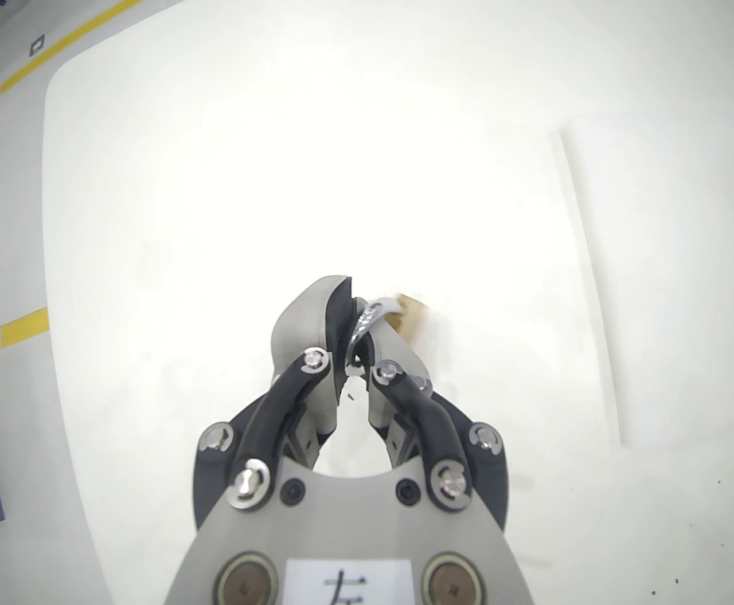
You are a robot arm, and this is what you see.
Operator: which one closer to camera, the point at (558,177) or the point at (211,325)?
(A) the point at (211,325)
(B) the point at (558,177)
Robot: (B) the point at (558,177)
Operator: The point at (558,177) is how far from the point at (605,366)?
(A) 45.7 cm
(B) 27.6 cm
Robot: (B) 27.6 cm
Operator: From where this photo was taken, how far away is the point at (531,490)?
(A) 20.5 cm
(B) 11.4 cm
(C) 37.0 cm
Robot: (C) 37.0 cm
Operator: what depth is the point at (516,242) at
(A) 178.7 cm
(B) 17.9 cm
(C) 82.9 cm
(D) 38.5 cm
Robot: (D) 38.5 cm
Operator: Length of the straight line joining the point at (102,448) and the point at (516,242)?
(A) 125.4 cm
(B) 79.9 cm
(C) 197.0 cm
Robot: (B) 79.9 cm
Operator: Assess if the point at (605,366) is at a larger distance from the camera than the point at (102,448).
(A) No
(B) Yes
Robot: (A) No
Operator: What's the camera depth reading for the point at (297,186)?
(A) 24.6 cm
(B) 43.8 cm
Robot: (B) 43.8 cm
